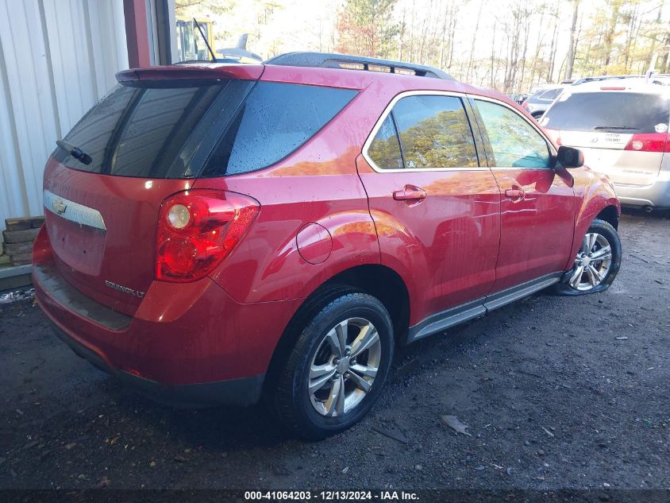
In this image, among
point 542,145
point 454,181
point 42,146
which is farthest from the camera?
point 42,146

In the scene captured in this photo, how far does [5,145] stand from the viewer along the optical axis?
14.9ft

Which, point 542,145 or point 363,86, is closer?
point 363,86

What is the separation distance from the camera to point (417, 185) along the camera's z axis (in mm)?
2703

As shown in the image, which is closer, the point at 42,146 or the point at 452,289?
the point at 452,289

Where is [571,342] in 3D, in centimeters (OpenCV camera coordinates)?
(174, 67, 376)

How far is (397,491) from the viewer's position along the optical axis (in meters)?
2.24

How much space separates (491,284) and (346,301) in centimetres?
136

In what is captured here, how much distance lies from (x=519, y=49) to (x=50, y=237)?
47.0 meters

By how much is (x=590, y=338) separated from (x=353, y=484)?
243 centimetres

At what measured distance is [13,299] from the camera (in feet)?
13.9

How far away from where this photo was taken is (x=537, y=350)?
3.62 meters

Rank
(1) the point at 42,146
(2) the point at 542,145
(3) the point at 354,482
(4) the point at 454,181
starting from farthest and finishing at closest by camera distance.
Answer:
1. (1) the point at 42,146
2. (2) the point at 542,145
3. (4) the point at 454,181
4. (3) the point at 354,482

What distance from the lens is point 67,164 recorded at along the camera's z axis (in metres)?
2.52

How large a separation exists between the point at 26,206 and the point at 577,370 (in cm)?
484

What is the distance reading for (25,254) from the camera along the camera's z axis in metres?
4.36

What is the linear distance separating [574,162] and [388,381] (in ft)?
6.89

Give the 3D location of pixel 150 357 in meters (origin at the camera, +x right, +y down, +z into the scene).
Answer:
(-0.72, 0.42, 2.00)

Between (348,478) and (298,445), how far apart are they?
330 millimetres

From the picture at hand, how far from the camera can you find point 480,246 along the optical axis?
3.12 m

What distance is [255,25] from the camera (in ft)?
114

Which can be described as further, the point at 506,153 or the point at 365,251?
the point at 506,153

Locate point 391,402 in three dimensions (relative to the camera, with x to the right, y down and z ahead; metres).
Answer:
(0.32, 0.86, 2.92)
